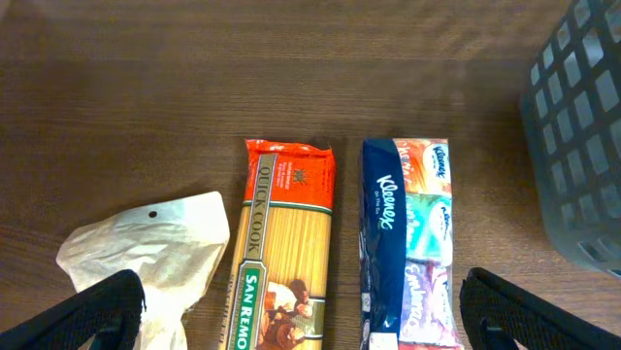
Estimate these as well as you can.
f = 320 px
Operator: how far to the plain white pouch from the fingertips
I need it in m. Roughly is fine.
Robot: approximately 0.24m
Operator: The pasta packet at x=278, y=271: left or right of the hand?
Robot: left
Operator: How far ahead of your fingertips is the pasta packet at x=278, y=271, counting only the way the gripper faces? I need it in m. Roughly is fine.
Robot: approximately 0.13m
